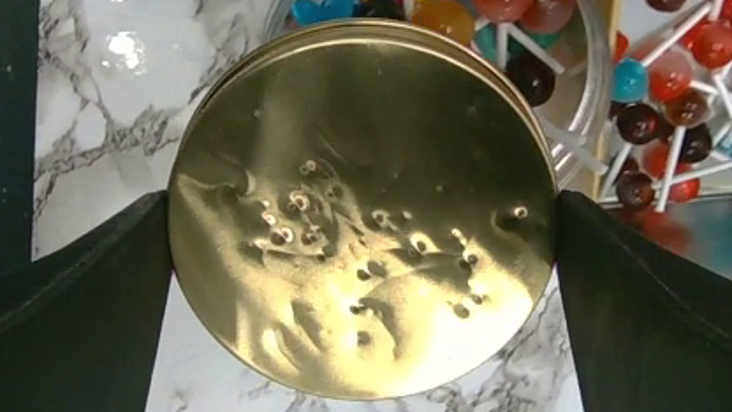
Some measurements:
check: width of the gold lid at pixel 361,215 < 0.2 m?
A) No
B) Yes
B)
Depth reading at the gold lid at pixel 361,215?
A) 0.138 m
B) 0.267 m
A)
